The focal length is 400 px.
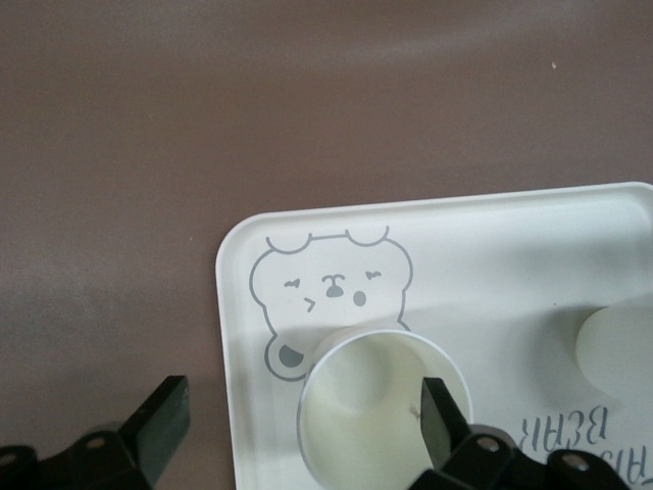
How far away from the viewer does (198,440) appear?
23.8 cm

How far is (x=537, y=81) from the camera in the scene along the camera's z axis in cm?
27.3

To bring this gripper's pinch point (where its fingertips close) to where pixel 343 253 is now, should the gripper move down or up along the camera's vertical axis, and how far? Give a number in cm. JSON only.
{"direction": "up", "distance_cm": 6.0}

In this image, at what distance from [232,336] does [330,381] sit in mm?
66

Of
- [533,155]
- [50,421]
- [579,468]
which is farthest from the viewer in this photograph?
[533,155]

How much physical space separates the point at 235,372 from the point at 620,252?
26.9cm

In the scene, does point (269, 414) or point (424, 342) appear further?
point (269, 414)

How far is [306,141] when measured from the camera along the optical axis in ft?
0.839

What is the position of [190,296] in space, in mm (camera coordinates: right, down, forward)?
(-86, 29, 243)

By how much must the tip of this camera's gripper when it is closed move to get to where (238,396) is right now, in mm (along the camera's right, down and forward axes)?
(-45, 27, 75)

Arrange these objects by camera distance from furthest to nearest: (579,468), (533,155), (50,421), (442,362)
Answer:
(533,155) > (50,421) > (442,362) > (579,468)

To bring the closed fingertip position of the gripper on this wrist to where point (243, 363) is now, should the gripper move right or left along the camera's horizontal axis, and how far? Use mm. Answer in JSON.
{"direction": "left", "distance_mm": 42}

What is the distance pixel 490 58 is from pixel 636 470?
29.4 centimetres

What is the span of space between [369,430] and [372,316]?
68 millimetres

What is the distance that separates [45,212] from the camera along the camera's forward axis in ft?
0.779

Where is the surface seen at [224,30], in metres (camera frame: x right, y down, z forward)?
(-0.068, -0.143, 0.255)

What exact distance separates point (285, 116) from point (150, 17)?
0.350ft

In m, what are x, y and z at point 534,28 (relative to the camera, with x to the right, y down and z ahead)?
(0.144, -0.156, 0.276)

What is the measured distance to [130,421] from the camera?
0.117 meters

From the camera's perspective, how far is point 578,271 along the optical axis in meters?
0.265

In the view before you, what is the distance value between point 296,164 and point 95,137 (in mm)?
125

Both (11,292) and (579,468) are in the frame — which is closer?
(579,468)

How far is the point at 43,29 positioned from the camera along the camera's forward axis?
244 mm

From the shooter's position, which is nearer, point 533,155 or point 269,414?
point 269,414

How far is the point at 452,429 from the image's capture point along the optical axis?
11.5cm

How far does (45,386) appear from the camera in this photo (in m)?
0.231

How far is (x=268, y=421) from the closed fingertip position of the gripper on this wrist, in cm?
9.1
